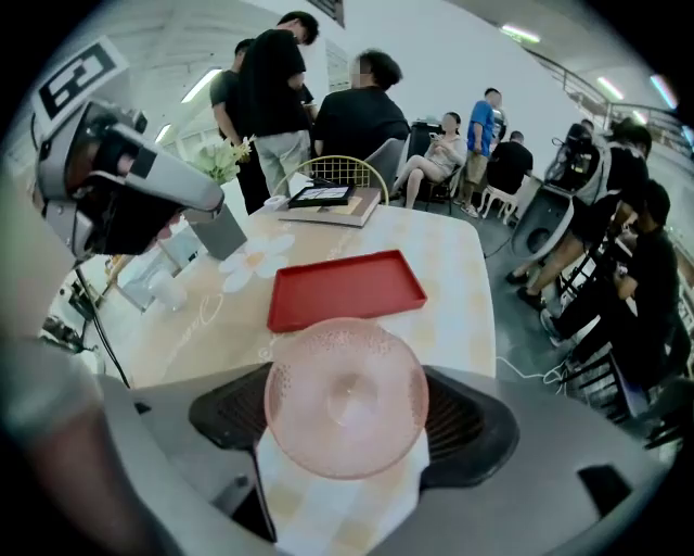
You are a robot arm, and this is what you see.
camera to the tray at pixel column 345, row 289 longer than camera to the point at column 307, row 262? (yes/no) -> no
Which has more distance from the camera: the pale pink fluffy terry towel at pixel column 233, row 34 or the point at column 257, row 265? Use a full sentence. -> No pale pink fluffy terry towel in view, so I can't say.
